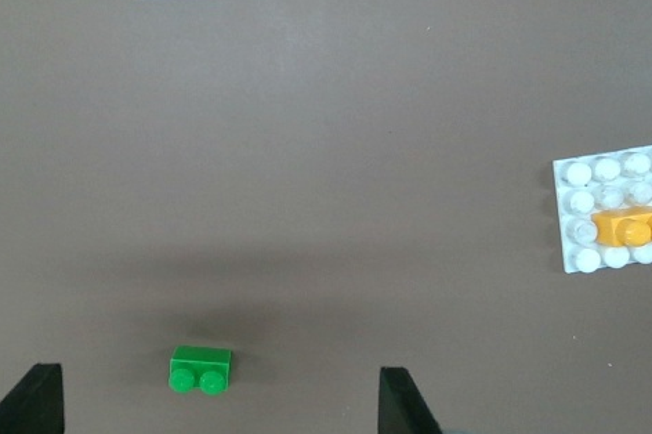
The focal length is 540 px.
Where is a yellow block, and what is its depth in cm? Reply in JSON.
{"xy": [634, 225], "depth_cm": 54.5}
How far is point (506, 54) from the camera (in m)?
0.577
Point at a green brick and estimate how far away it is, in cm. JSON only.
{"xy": [202, 369], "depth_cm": 56.7}
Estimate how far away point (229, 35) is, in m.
0.577
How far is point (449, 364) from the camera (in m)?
0.605
